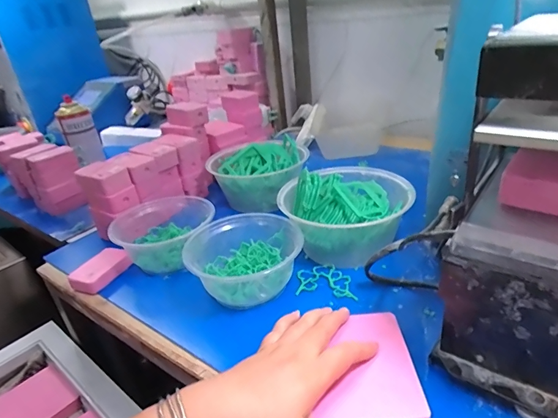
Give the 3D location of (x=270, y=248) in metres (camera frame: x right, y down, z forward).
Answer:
(-0.010, 0.048, 0.479)

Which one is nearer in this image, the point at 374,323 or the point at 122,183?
the point at 374,323

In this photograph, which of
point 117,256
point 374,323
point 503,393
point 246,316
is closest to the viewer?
point 503,393

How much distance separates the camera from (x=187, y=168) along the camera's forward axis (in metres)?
0.660

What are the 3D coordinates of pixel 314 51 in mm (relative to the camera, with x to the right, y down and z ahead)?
(85, -376, 929)

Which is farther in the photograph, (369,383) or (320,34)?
(320,34)

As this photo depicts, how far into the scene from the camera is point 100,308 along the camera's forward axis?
0.473 meters

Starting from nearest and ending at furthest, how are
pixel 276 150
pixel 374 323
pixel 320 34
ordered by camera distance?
pixel 374 323 < pixel 276 150 < pixel 320 34

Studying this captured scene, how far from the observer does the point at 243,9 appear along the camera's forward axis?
3.383 ft

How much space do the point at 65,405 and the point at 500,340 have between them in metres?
0.561

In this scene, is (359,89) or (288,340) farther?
(359,89)

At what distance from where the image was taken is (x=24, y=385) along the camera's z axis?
23.63 inches

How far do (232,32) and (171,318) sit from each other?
739 millimetres

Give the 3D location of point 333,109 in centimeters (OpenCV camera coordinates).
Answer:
(13.5, -25.0, 97.7)

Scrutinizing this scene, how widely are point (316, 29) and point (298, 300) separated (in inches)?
27.09

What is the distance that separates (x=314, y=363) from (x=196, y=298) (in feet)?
0.689

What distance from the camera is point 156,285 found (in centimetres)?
50.0

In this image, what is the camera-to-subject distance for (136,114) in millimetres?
1113

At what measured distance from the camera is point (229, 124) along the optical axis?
783 millimetres

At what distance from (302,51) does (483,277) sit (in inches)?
30.91

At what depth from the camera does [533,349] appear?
285 millimetres

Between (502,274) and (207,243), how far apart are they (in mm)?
325

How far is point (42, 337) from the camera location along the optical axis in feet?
2.136
